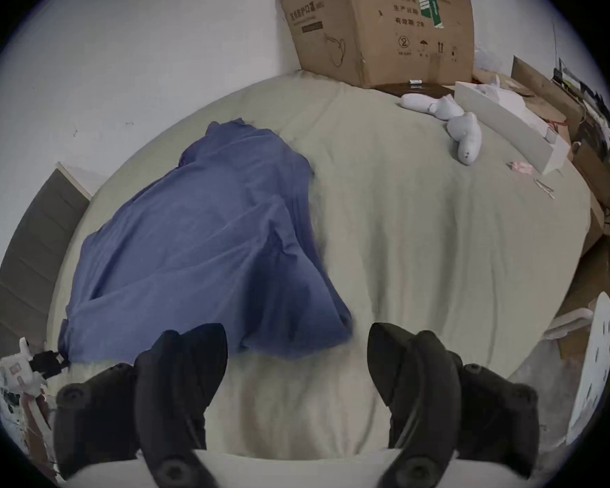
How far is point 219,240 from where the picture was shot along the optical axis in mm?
209

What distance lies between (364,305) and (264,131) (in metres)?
0.323

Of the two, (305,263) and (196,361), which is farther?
(305,263)

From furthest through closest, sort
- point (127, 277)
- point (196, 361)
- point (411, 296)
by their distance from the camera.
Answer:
point (127, 277) → point (411, 296) → point (196, 361)

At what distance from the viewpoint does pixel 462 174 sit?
19.5cm

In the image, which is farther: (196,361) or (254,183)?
(254,183)

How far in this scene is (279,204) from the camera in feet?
0.709

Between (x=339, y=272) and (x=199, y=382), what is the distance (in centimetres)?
13.3

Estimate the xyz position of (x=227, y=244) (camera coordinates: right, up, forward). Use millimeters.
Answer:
(-84, 0, 204)

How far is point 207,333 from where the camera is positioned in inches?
3.03

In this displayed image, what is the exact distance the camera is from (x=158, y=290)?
7.53 inches

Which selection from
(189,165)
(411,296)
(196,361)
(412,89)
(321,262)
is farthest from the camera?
(412,89)

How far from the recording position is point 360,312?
5.68 inches

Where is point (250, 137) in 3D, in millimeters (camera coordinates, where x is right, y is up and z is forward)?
(-96, 191, 307)

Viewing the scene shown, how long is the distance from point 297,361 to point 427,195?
0.210 m

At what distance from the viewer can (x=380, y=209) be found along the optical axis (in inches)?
7.49

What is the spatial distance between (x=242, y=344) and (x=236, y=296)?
42 millimetres

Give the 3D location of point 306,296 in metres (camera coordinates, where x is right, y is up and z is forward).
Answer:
(0.001, -0.043, 0.155)

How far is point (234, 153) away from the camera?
0.296 metres

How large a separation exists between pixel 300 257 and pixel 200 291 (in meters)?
0.109

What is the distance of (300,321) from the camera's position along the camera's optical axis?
0.147 metres

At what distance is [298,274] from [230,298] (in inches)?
2.52
